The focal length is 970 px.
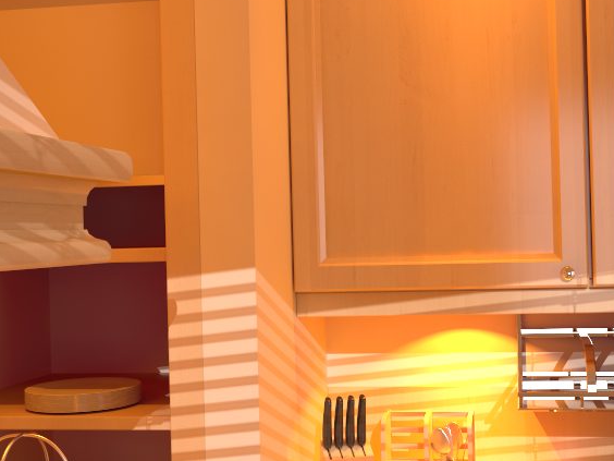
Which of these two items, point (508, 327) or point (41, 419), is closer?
point (41, 419)

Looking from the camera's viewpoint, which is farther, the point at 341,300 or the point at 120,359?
the point at 120,359

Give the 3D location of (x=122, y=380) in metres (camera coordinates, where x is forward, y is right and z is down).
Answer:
(2.02, -0.38, 0.31)

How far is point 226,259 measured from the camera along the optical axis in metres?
1.73

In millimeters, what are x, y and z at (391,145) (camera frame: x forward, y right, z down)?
(1946, 171, -172)

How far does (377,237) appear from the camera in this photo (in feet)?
6.41

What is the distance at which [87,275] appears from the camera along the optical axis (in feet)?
8.00

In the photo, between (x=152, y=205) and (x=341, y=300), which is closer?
(x=341, y=300)

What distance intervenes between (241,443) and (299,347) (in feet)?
1.15

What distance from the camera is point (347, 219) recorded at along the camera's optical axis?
1966 mm

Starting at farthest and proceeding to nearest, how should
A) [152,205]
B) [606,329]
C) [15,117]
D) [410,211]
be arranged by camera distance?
1. [152,205]
2. [606,329]
3. [410,211]
4. [15,117]

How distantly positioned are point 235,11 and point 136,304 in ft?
3.07

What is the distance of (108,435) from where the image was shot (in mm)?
2426

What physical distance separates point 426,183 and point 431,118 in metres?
0.13

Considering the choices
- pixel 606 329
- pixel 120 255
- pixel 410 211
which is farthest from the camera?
pixel 606 329

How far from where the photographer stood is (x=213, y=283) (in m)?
1.74

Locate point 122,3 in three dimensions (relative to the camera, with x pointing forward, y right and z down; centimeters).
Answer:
(185, -35, -43)

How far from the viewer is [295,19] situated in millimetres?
1978

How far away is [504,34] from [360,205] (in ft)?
1.46

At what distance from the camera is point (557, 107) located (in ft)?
6.11

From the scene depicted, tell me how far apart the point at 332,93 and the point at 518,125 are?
383 mm

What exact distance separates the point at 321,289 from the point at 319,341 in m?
0.29

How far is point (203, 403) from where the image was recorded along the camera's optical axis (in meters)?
1.74
